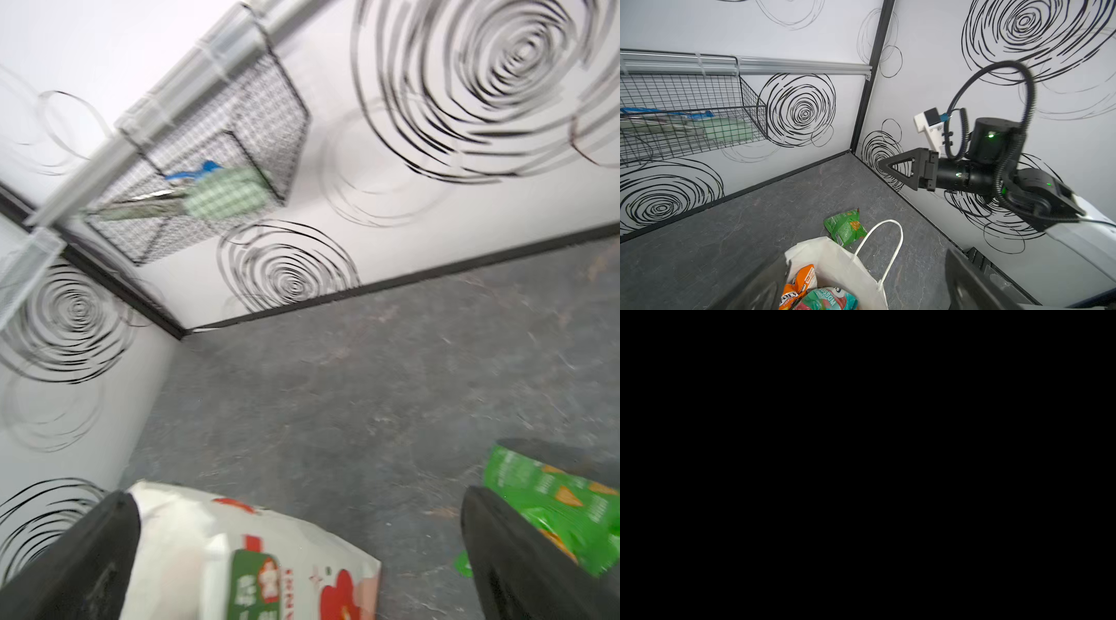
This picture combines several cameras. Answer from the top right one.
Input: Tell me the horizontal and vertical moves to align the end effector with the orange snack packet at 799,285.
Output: Left by 14.8 cm, down by 32.1 cm.
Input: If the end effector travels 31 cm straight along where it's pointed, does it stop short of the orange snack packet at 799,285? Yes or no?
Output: No.
